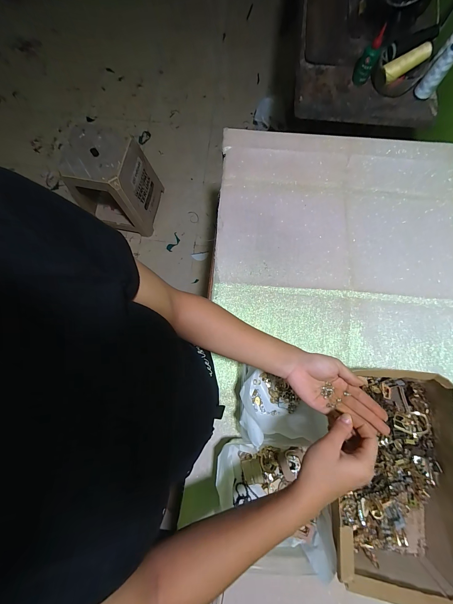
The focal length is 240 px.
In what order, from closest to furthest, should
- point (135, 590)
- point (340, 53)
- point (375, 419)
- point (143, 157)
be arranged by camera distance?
point (135, 590), point (375, 419), point (340, 53), point (143, 157)

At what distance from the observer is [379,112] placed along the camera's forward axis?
27.47 inches

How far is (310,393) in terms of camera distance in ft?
1.175

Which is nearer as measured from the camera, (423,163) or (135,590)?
(135,590)

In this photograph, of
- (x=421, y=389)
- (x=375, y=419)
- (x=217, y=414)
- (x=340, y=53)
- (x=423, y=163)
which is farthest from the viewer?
(x=340, y=53)

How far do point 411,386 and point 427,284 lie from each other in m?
0.244

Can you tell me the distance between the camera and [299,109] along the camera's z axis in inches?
27.73

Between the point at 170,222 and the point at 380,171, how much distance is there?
1099 millimetres

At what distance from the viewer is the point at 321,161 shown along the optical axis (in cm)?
63.7

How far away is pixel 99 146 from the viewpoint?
107.7 cm

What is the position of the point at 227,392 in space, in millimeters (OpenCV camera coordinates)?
(3, 198, 535)

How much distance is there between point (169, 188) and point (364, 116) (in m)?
1.104

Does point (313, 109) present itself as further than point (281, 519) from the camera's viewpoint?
Yes

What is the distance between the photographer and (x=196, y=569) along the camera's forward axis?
0.870ft

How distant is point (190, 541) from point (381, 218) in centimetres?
72.6

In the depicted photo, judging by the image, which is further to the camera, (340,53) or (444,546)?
(340,53)

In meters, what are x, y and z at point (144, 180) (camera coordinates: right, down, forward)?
(-0.422, -0.630, 1.265)

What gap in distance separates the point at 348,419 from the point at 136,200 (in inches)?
49.66

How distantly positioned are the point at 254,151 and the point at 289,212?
200 millimetres

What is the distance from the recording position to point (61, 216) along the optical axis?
0.206m

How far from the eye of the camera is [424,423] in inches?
18.42

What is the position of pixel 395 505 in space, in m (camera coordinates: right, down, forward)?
(0.323, 0.389, 0.470)

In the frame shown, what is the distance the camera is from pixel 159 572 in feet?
0.852
